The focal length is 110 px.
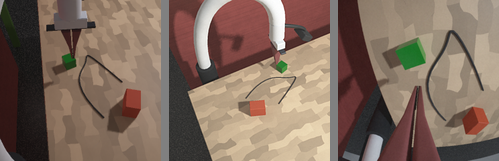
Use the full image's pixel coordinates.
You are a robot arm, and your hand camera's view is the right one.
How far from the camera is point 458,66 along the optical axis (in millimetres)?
205

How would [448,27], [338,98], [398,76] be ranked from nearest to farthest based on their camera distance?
[448,27] → [398,76] → [338,98]

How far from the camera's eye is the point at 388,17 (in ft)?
0.534

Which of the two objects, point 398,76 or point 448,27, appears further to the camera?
point 398,76

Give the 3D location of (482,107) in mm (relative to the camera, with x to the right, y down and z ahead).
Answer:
(179, 76, 268)

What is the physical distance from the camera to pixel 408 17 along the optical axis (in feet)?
0.529

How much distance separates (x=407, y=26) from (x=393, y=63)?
0.077m

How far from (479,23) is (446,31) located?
61mm

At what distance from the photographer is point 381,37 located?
0.183m

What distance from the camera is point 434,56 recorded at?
0.650 feet

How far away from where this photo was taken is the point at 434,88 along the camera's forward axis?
0.786 feet

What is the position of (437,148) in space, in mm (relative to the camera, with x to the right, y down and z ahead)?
(442, 1668, 2359)

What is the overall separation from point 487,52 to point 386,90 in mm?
234

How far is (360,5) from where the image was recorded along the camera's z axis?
14.9 cm

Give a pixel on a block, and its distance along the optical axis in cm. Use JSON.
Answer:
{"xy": [411, 53], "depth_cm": 16.1}

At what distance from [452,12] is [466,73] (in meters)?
0.122

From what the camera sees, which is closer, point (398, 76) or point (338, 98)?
point (398, 76)

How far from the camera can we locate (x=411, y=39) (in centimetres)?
18.3
